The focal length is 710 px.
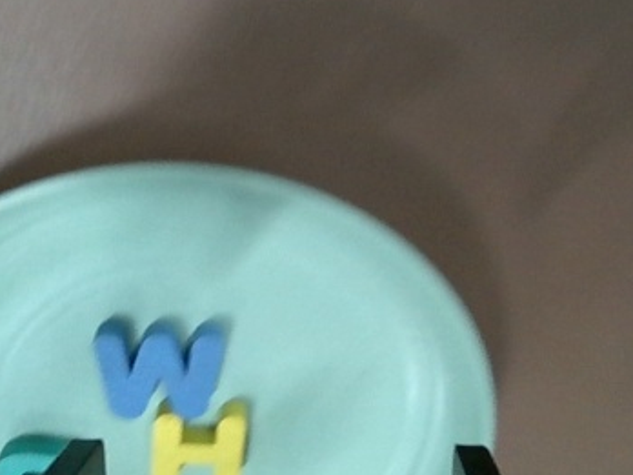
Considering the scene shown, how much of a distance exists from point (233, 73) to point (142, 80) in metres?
0.03

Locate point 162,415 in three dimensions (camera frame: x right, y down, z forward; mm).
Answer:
(-49, 57, 228)

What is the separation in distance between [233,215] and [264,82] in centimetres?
3.9

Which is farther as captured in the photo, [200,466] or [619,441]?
[619,441]

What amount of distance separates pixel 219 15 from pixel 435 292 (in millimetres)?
97

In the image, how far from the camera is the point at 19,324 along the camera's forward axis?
0.705 feet

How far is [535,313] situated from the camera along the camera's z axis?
0.24m

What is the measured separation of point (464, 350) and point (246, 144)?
0.09 m

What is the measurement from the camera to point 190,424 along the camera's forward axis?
235 millimetres

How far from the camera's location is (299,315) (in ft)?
0.73

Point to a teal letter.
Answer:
[24, 468]

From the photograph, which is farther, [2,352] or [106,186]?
[2,352]

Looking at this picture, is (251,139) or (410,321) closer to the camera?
(251,139)

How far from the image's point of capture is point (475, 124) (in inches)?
8.21

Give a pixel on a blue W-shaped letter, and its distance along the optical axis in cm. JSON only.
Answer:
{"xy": [159, 363], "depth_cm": 21.8}

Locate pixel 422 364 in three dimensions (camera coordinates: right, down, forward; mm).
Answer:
(35, 42, 234)

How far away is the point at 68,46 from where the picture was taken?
18.6cm

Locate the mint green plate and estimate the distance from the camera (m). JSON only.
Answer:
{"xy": [337, 308], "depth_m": 0.223}

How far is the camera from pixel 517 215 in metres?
0.22

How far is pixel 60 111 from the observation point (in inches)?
7.59
